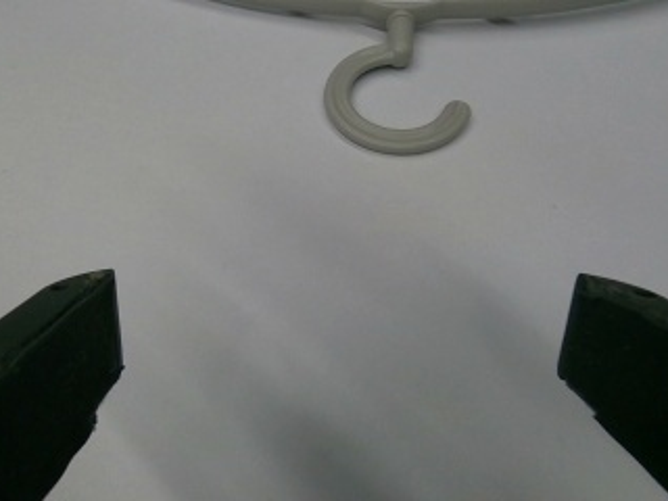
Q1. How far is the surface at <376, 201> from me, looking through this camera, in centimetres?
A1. Approximately 18 centimetres.

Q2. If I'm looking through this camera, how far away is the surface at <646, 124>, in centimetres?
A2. Its depth is about 21 centimetres.

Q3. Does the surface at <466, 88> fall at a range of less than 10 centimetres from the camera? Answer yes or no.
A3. No.

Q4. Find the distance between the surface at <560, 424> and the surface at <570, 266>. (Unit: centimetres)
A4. It comes to 6 centimetres.

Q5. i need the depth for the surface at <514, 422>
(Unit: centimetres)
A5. Close to 14 centimetres.

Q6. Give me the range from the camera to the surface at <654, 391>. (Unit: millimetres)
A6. Depth: 75 millimetres.

